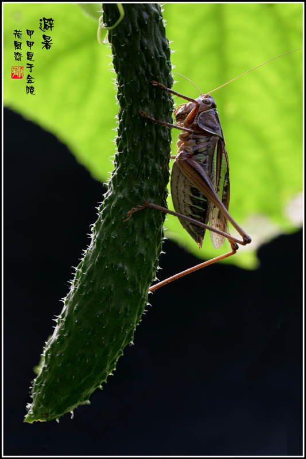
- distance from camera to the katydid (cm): 13.8
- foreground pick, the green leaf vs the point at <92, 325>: point at <92, 325>
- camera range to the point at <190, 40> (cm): 14.0
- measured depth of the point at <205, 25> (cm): 13.6
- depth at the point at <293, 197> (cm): 14.9
